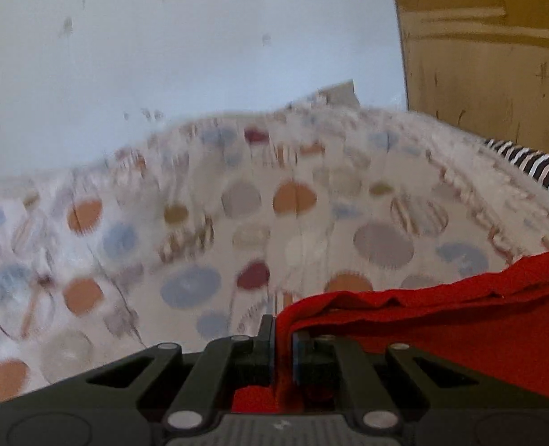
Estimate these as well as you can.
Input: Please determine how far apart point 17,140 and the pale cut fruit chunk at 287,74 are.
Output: I can't spot any pale cut fruit chunk.
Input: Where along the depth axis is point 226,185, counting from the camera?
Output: approximately 0.465 m
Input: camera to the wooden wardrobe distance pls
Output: approximately 0.677 m
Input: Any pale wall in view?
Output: yes
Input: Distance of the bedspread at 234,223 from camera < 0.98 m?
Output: yes
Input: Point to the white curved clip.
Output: I can't tell, because I don't see any white curved clip.
